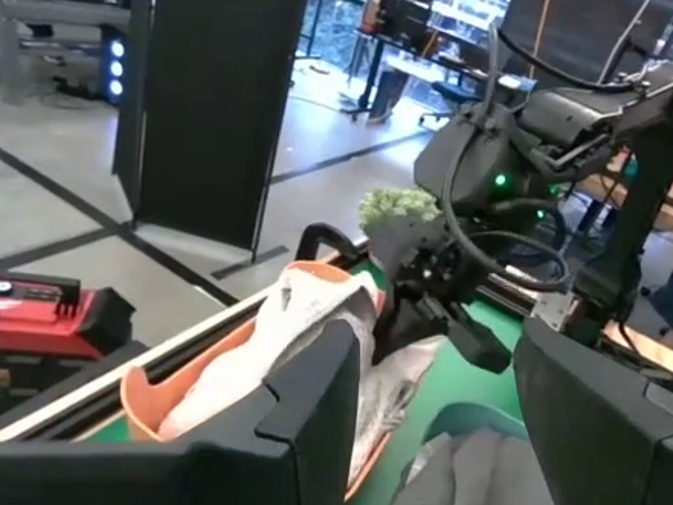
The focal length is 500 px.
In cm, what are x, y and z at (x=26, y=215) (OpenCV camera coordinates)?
(-130.3, -15.5, 223.4)

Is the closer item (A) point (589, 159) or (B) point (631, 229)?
(A) point (589, 159)

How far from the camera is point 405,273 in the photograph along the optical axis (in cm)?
40.1

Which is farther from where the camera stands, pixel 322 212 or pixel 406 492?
pixel 322 212

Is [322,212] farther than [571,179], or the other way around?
[322,212]

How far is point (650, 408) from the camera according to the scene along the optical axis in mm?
61

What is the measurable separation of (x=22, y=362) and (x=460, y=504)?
1174 millimetres

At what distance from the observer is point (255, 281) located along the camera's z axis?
7.260 ft

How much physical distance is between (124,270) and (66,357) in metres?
0.915

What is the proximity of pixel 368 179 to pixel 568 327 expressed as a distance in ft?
9.577

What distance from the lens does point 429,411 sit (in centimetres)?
56.9

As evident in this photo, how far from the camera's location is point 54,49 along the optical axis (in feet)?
11.492

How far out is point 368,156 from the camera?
4015mm

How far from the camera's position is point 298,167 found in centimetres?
345.0

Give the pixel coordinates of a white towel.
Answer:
[331,307]

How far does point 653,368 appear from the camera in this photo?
2.400 ft

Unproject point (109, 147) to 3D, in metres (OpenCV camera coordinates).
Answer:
(-1.299, -0.607, 3.000)

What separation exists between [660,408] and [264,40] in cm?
206.7
